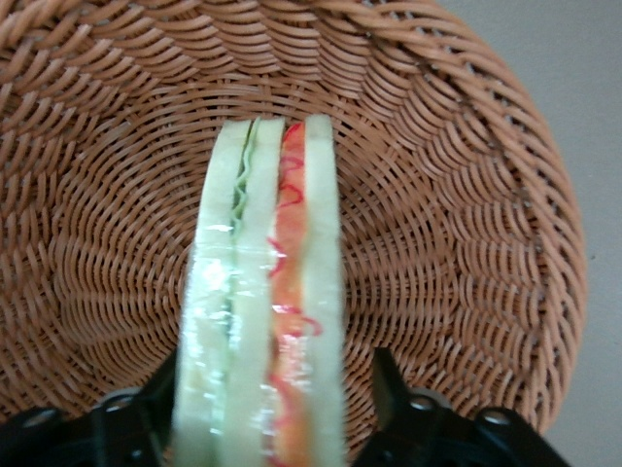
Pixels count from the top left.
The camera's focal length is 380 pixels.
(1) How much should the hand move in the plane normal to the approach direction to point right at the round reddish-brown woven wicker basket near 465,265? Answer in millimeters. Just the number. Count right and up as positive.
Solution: (88, 34)
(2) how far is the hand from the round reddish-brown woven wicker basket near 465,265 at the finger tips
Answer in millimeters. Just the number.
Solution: 100
